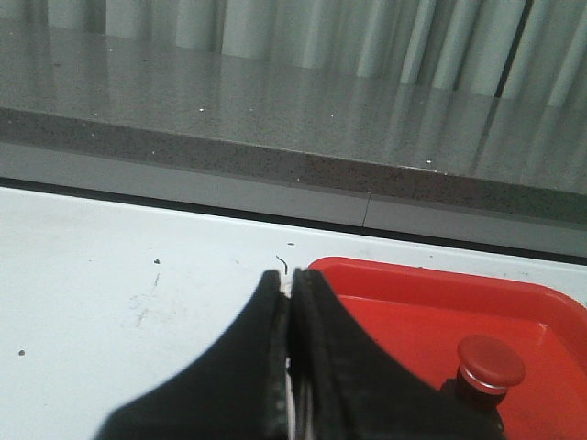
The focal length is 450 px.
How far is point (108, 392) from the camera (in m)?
0.301
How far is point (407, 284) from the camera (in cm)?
42.9
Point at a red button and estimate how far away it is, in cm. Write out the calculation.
Position in the image: (492, 362)
Endpoints: (460, 360), (523, 365)
Apparent size = sqrt((523 - 460)^2 + (365 - 360)^2) = 63 px
Actual size: about 3.5 cm
Depth = focal length * actual size / apparent size = 450 * 3.5 / 63 = 25.0 cm
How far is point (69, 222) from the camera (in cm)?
48.6
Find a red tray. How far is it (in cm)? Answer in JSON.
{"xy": [415, 311], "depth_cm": 42.8}
